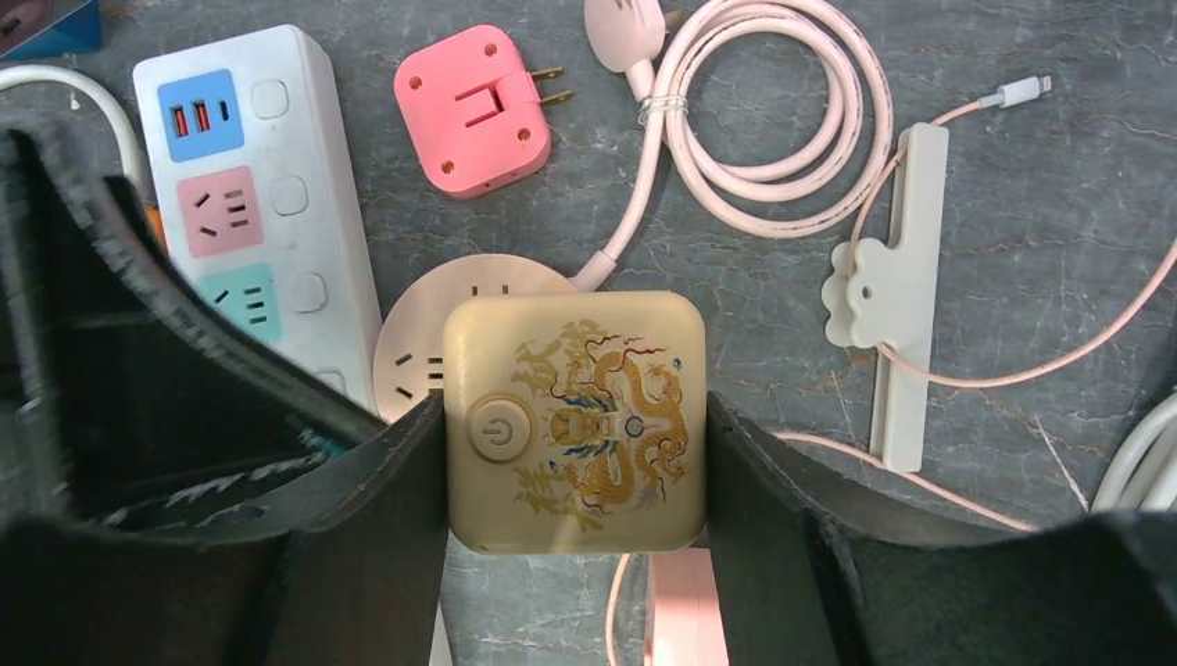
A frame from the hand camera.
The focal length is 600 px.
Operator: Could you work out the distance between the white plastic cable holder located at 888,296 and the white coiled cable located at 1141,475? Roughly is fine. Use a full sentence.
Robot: The actual distance between the white plastic cable holder located at 888,296 and the white coiled cable located at 1141,475 is close to 0.13 meters.
